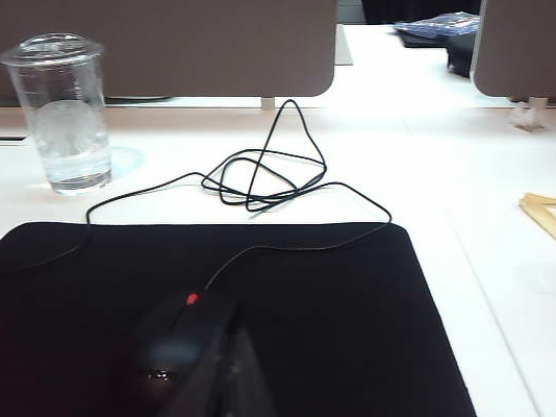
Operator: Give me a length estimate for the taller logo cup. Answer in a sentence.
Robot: The longest side of the taller logo cup is approximately 6.5 inches.
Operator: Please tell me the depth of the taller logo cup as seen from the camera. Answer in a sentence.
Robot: From the lens, the taller logo cup is about 18.0 inches away.
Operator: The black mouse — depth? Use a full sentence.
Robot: The distance from the camera to the black mouse comes out to 10.4 inches.
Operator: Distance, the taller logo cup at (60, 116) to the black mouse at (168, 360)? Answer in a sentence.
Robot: Measured point to point, the taller logo cup and the black mouse are 11.4 inches apart.
